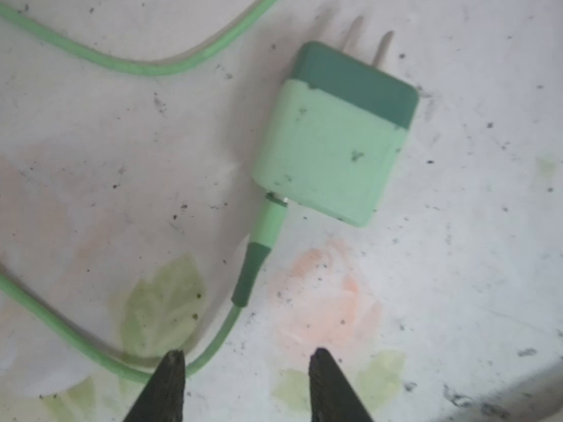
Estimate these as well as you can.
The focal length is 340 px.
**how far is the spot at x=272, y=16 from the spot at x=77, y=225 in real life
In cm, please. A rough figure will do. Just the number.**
10

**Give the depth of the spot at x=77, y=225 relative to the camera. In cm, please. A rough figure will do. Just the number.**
12

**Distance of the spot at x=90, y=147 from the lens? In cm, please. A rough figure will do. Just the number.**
12

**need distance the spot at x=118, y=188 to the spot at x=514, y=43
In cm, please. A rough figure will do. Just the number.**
16

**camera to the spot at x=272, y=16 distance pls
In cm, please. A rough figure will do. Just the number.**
12

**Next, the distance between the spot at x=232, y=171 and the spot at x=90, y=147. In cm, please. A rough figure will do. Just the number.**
5

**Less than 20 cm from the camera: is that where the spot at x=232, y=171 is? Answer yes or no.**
Yes

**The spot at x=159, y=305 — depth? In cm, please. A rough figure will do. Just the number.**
13

